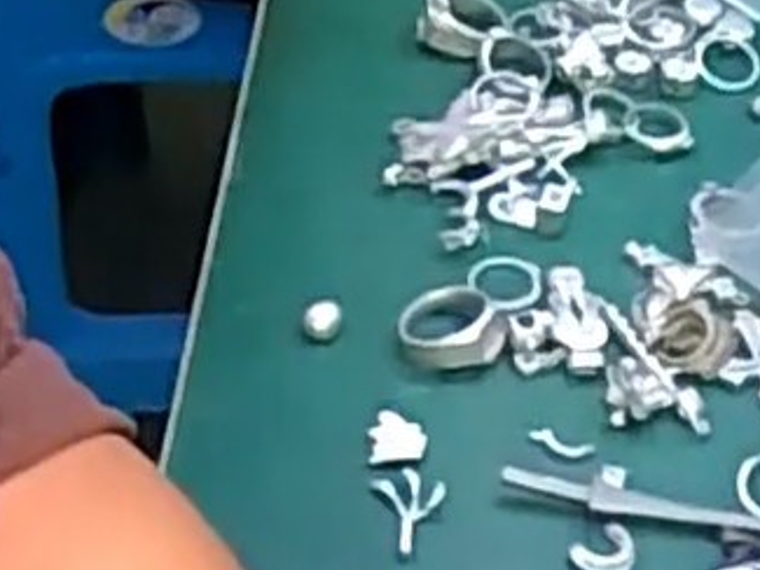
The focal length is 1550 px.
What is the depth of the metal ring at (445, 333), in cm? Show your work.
Opposite edges: (396, 327), (508, 327)
True size ~ 3.0 cm
Size in pixels = 508 - 396 = 112 px
Depth = focal length * true size / size in pixels = 1550 * 3.0 / 112 = 41.5 cm
